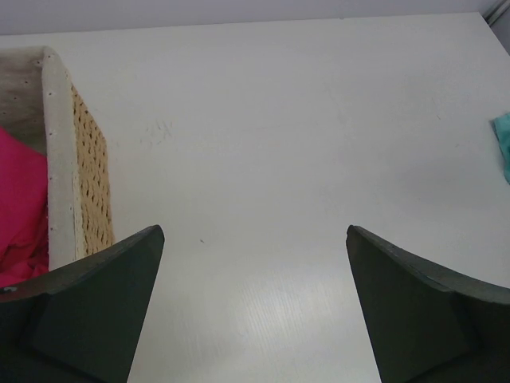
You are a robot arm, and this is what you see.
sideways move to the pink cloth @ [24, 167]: Left by 22.4 cm
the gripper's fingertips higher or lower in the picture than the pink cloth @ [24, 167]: Lower
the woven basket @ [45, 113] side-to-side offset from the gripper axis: Left by 20.5 cm
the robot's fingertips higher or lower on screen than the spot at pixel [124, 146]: Lower
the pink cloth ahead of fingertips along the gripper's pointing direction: 13.0 cm
